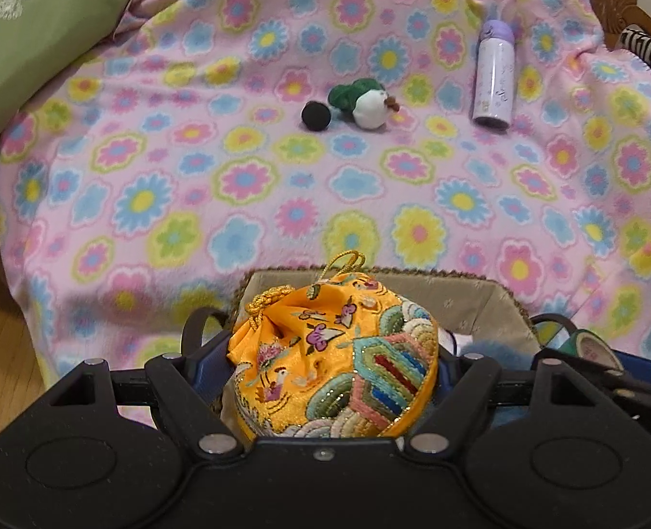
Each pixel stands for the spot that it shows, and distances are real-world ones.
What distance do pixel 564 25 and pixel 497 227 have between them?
0.416 meters

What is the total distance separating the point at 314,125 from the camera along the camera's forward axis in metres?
0.430

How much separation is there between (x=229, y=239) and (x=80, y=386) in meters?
0.232

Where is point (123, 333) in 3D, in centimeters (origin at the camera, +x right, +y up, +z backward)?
(-18.3, -6.3, -28.4)

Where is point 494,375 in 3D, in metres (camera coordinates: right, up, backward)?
(0.046, -0.030, -0.087)

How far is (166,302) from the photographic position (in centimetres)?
28.3

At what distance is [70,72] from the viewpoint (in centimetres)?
36.4

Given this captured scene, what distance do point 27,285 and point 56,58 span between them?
1.004 ft

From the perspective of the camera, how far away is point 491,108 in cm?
46.2

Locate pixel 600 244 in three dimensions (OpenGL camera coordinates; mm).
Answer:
(335, 22, -343)

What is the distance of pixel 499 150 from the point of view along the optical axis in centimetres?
45.5

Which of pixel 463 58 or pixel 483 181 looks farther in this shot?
pixel 463 58

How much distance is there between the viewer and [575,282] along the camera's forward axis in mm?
307

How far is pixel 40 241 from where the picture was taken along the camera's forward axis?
0.286 metres

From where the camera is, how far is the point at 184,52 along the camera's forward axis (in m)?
0.464

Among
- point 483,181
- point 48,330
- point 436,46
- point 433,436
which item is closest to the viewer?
point 433,436

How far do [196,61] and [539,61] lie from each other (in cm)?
55.0

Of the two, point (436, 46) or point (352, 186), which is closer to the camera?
point (352, 186)

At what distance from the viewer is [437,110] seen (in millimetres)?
508

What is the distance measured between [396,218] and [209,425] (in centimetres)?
28.7

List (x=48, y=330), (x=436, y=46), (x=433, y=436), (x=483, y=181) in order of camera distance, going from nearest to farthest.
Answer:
1. (x=433, y=436)
2. (x=48, y=330)
3. (x=483, y=181)
4. (x=436, y=46)

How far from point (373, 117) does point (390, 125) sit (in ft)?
0.165
